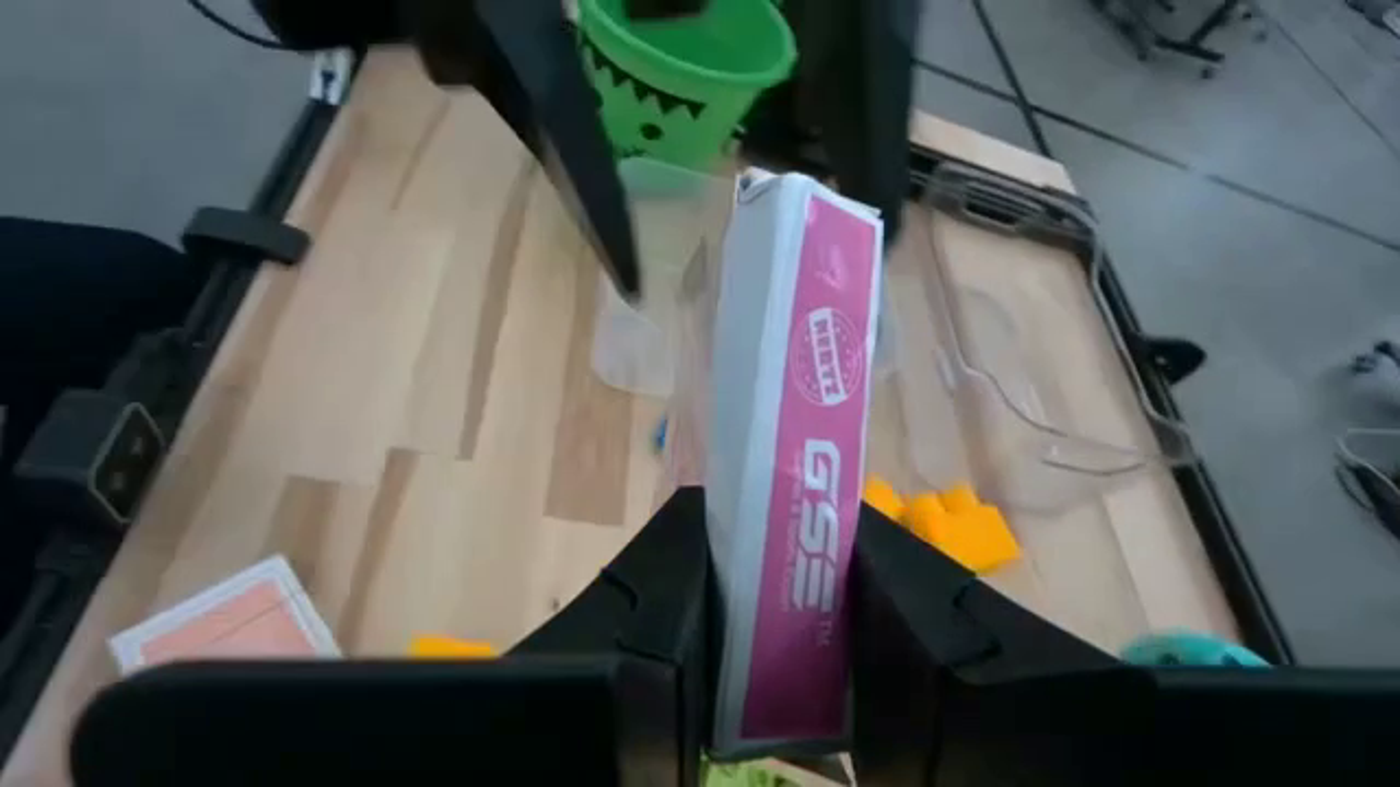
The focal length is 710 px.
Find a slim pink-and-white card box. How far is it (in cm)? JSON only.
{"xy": [792, 416], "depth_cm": 8.1}
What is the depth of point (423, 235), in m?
0.48
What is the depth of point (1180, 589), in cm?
54.8
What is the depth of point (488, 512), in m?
0.39
